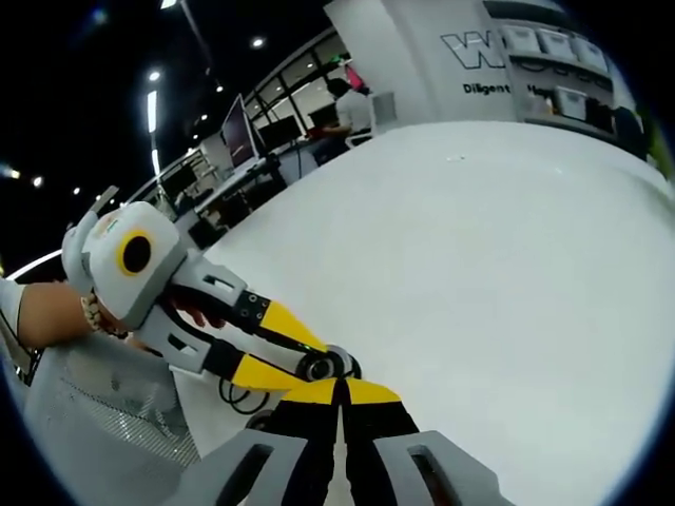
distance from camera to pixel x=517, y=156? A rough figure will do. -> 304 millimetres
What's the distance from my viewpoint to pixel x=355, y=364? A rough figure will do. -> 139 millimetres
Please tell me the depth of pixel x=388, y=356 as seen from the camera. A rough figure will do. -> 144 millimetres
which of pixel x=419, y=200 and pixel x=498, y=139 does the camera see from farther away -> pixel x=498, y=139
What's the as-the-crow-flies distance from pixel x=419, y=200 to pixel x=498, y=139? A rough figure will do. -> 413 millimetres
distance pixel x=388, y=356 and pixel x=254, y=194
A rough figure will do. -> 2913 millimetres
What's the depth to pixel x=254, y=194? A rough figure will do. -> 2622 millimetres
